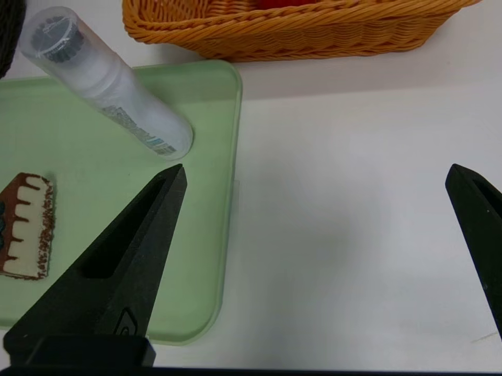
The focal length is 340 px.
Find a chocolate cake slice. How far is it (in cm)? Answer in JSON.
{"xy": [2, 246], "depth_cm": 28.7}
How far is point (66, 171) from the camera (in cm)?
35.4
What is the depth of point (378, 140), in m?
0.298
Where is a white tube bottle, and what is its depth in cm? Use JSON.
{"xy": [60, 45], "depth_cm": 19.3}
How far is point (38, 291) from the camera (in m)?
0.317
